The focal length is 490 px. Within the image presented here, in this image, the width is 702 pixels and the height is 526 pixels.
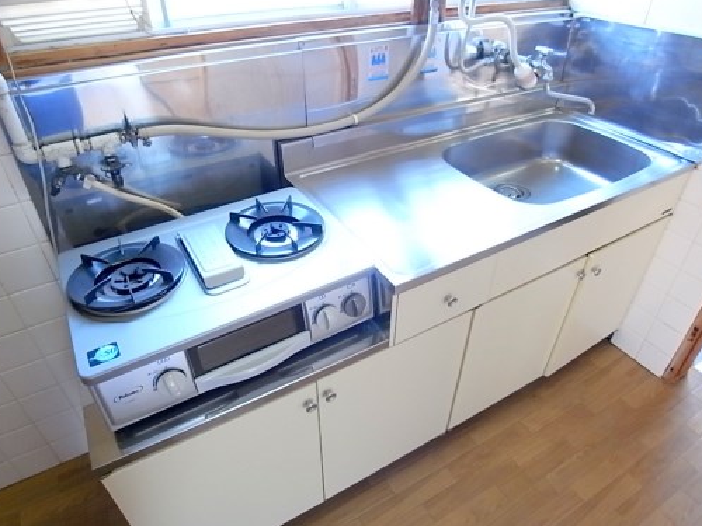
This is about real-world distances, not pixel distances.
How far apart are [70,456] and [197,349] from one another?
104 cm

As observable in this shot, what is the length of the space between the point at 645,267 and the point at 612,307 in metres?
0.18

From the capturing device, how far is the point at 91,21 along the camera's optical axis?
1.04 m

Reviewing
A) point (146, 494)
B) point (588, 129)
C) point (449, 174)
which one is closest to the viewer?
point (146, 494)

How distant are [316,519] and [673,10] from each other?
5.98 ft

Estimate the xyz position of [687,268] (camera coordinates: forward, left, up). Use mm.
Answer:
(1612, -1122, -19)

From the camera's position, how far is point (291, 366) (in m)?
1.03

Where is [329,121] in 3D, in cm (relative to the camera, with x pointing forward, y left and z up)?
(134, 6, 39)

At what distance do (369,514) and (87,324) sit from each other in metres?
1.01

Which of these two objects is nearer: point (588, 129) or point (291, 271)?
point (291, 271)

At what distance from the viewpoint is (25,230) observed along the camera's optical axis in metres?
1.12

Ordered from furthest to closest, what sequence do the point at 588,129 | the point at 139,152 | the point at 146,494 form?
the point at 588,129 > the point at 139,152 > the point at 146,494

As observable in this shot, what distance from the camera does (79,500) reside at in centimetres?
149

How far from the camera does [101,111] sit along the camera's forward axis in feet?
3.47

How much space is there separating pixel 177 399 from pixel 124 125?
611mm

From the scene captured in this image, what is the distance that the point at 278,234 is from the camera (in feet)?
3.60

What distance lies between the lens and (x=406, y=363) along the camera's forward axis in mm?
1186

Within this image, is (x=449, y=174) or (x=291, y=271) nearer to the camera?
(x=291, y=271)

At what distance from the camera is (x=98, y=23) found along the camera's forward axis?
3.44 ft

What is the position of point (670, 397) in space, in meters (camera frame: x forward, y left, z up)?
(1.79, -1.18, -0.50)

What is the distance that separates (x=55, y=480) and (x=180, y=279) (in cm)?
103

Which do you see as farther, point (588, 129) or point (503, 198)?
point (588, 129)

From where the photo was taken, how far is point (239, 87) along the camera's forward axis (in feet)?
3.89
